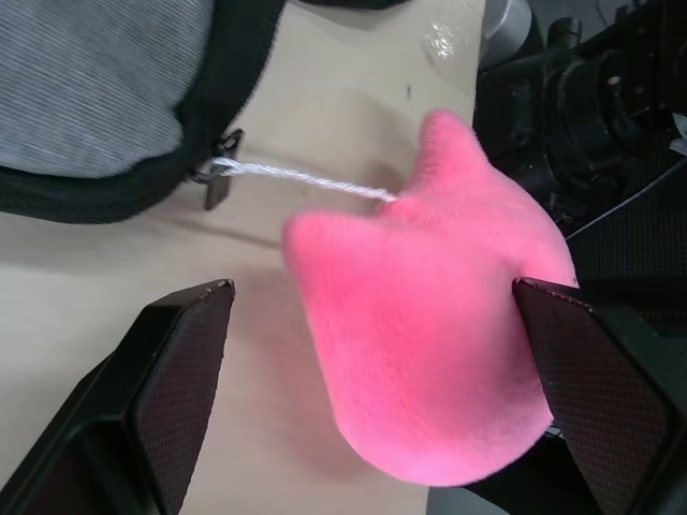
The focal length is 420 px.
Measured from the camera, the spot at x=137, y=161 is 93 millimeters away.
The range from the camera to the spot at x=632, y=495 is 64 millimeters.
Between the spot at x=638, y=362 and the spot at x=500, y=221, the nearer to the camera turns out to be the spot at x=638, y=362.
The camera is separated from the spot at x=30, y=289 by 96 millimeters.
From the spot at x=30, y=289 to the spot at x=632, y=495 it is 124 millimeters.
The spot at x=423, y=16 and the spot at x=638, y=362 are 172 millimeters apart.
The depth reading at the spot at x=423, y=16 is 185 millimeters.
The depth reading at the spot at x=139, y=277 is 107 millimeters.
